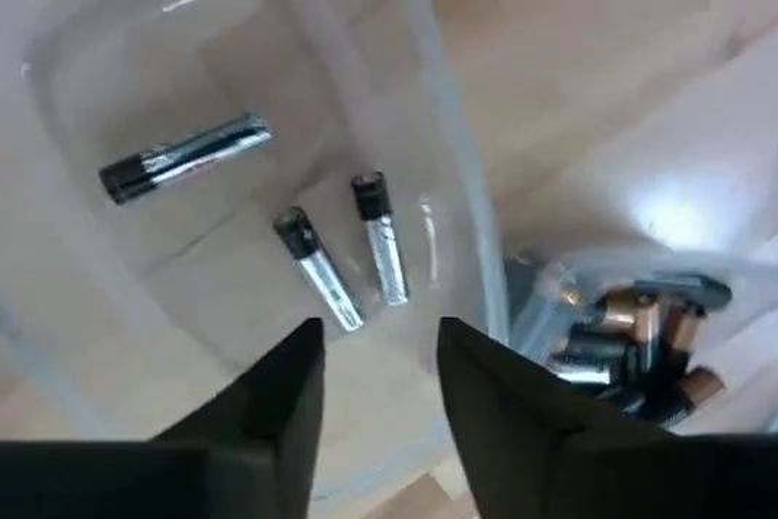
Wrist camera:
- Robot self-check: advance 20 centimeters in gripper direction; still short of the container at x=752, y=344?
- No.
- Per the end effector's camera, does it need to go up or down to point at the container at x=752, y=344?
- Down.
- Shift the hand to face the battery at x=293, y=226: how much over and up or down?
- Left: 2.7 centimeters / up: 1.5 centimeters.
- How much do the fingers need to go left or right to get in line with the container at x=752, y=344?
- Right: 21.6 centimeters.
